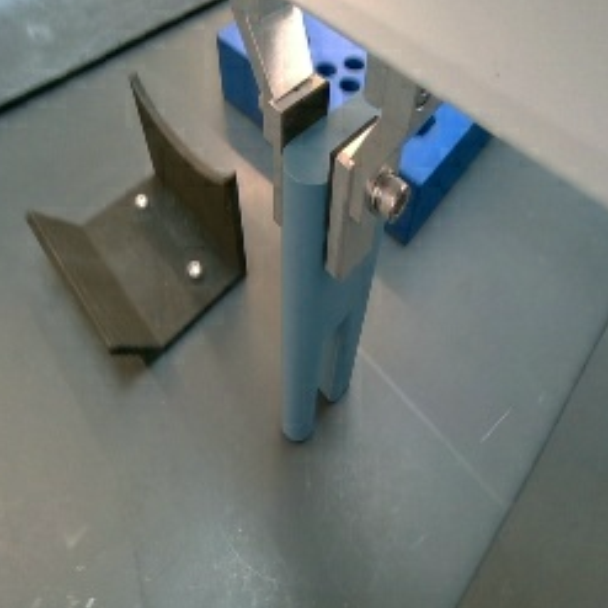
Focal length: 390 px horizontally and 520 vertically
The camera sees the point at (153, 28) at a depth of 44.8 cm.
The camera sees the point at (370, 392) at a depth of 25.7 cm.
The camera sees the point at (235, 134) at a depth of 37.4 cm.
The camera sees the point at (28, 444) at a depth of 23.4 cm.
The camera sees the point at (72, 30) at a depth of 40.4 cm.
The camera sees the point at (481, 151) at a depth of 37.1 cm.
